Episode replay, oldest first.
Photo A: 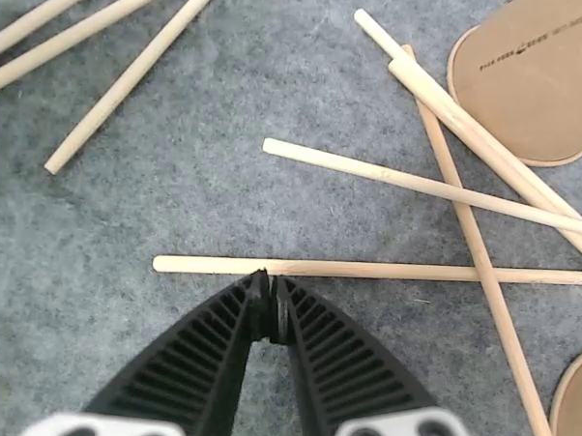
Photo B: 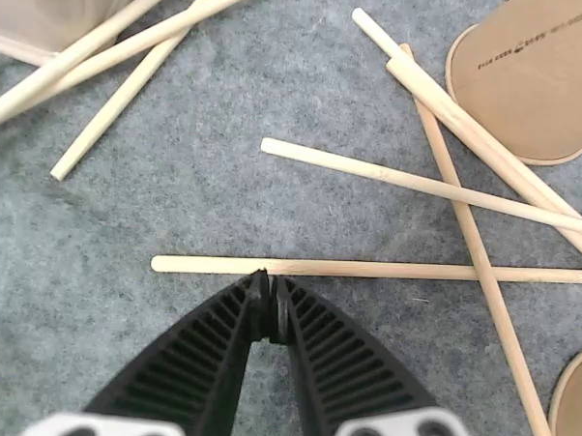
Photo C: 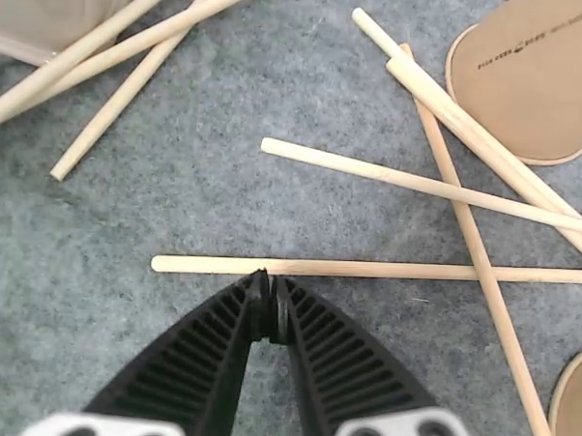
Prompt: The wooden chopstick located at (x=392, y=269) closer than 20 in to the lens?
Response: yes

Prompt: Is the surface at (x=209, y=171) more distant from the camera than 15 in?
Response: no

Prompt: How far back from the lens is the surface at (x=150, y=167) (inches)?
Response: The depth is 6.5 in.

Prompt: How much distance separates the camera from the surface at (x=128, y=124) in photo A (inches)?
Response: I'd say 6.6 in.

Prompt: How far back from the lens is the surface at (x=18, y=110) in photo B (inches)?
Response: I'd say 6.4 in.

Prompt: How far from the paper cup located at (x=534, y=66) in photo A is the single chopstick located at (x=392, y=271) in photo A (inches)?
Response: The distance is about 3.5 in.

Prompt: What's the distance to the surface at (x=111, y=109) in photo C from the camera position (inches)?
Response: It's about 6.5 in away.

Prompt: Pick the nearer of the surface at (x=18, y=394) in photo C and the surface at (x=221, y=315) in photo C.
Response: It looks like the surface at (x=221, y=315) in photo C is nearer.

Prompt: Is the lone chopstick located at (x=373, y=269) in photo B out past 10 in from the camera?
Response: no

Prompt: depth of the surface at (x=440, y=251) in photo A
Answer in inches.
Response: 6.7 in or so.

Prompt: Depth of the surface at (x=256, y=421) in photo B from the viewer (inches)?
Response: Roughly 5.7 in.

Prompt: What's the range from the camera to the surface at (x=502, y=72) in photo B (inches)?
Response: 6.4 in from the camera.

